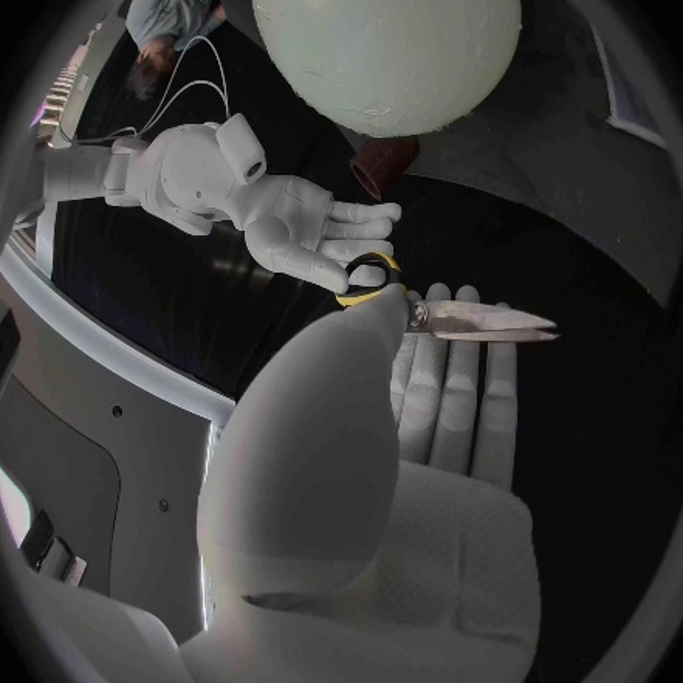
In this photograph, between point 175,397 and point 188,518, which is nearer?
point 188,518

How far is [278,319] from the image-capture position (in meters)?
1.388

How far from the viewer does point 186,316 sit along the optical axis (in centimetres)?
114.7

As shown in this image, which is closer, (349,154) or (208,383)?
(349,154)

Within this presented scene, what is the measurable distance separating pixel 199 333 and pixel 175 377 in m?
0.330

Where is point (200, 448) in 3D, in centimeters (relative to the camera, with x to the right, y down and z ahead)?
(-96.0, 56.8, 116.3)

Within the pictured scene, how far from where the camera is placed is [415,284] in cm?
68.5

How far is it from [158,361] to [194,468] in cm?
64.5

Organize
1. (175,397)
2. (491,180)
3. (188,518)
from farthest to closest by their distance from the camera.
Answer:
(175,397)
(188,518)
(491,180)

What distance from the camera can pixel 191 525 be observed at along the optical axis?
2.795 ft

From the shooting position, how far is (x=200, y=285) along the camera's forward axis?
43.68 inches

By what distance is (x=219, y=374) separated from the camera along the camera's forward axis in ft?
4.633

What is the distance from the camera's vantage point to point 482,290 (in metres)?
0.489

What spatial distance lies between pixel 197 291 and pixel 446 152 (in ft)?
4.475

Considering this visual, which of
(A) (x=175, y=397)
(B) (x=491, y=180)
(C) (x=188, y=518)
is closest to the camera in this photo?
(B) (x=491, y=180)

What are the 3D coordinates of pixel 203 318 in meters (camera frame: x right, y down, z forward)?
(-0.900, -0.129, 1.203)

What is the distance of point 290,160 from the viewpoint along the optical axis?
858 mm

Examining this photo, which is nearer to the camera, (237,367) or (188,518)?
(188,518)

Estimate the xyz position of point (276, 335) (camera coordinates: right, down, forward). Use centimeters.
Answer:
(-43.6, -3.6, 136.9)

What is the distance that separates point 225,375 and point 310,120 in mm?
1420

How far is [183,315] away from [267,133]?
99.1cm

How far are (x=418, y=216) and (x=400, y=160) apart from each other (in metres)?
0.479

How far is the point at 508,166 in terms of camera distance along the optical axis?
6.30 inches
